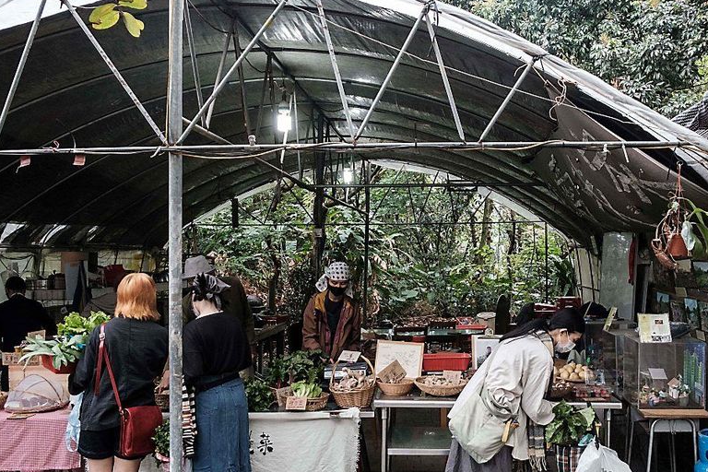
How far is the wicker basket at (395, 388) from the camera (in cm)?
552.9
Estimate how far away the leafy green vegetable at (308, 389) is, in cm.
546.5
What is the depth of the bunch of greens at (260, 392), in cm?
553.5
